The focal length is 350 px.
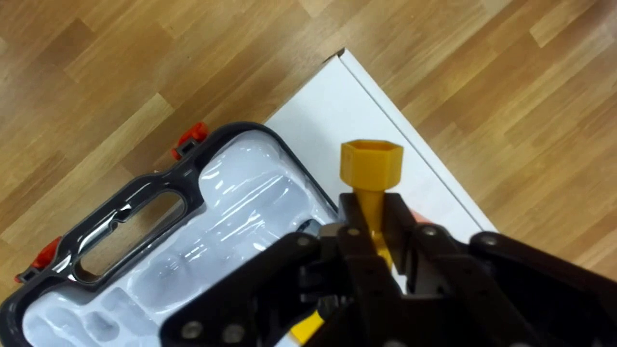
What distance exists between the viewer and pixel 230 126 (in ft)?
0.837

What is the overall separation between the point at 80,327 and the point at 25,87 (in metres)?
0.266

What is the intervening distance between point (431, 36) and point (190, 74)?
0.898ft

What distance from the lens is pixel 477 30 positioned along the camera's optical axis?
402 millimetres

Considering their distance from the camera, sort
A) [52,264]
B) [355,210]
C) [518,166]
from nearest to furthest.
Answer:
1. [355,210]
2. [52,264]
3. [518,166]

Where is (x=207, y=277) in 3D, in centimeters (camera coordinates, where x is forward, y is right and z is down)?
(29.6, -8.5, 8.6)

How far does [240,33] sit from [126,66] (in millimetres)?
129

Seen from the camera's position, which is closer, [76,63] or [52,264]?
[52,264]

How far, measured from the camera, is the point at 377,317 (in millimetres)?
78

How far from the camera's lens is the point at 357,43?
396mm

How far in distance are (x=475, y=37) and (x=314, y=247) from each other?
38.7cm

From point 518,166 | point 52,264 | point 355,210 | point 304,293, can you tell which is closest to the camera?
point 304,293

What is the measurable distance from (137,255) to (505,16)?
1.476 ft

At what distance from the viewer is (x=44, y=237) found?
0.418 meters

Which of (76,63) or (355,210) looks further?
(76,63)

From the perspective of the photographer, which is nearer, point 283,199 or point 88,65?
point 283,199

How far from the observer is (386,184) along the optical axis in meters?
0.157

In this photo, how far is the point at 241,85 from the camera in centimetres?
39.8

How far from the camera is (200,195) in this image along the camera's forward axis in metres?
0.270

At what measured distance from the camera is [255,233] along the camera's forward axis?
0.303m

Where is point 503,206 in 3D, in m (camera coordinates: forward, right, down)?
(0.452, 0.249, 0.039)

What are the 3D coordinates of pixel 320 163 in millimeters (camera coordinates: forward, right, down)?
(308, 11, -10)

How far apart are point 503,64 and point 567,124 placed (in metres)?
0.114
